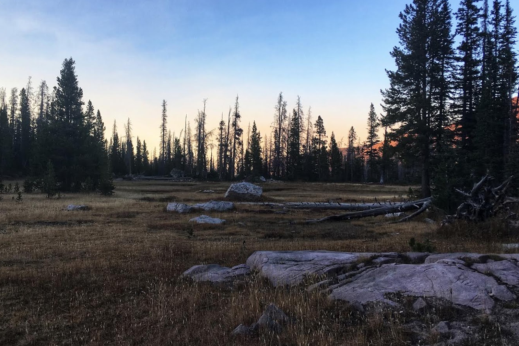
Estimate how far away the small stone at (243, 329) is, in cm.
483.2
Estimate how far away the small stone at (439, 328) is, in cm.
416.4
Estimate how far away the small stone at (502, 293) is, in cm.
473.4
